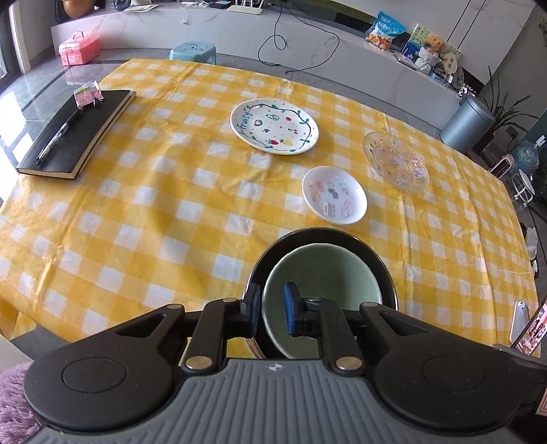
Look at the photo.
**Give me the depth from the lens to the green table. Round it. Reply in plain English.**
I'd need a view that shows the green table, and this one doesn't.

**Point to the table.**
170,222

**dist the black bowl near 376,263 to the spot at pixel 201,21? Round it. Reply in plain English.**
Approximately 162 centimetres.

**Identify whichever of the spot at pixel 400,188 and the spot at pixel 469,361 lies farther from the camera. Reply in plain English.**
My answer is the spot at pixel 400,188.

